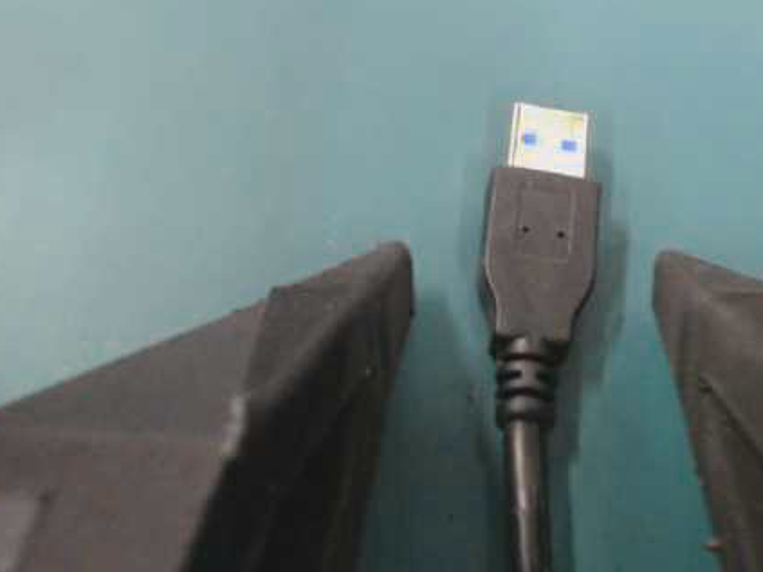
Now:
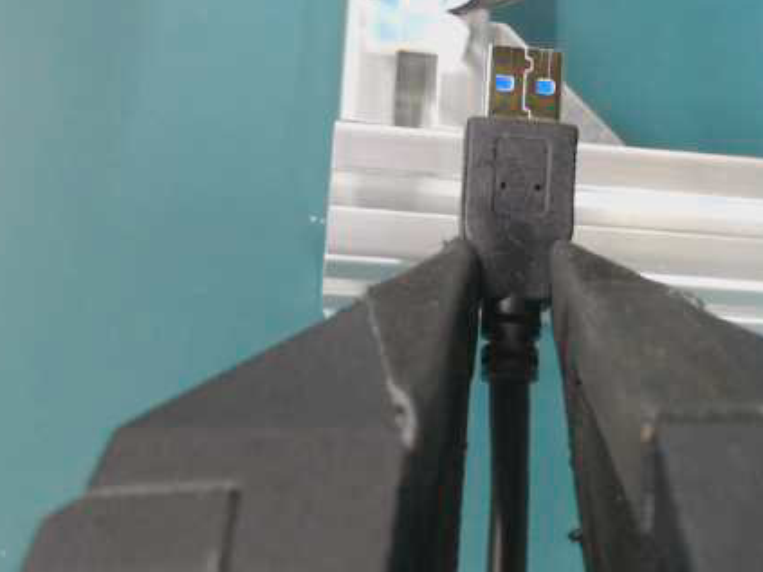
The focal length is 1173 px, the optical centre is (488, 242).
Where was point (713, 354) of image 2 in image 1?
on the gripper
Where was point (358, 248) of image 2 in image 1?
out of view
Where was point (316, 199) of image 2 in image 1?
out of view
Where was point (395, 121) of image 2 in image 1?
out of view
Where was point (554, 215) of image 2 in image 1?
moved
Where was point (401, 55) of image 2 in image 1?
out of view
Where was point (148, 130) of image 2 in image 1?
out of view
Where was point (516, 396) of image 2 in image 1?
moved
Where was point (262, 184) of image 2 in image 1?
out of view
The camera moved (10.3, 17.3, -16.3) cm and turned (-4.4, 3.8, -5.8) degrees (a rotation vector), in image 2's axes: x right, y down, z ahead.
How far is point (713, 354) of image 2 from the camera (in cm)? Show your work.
Same point in image 1: it moves with the camera, so can't triangulate
Estimated depth ≈ 9.7 cm
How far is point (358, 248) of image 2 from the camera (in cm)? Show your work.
Same point in image 1: out of view, so can't triangulate
Estimated depth ≈ 22.7 cm
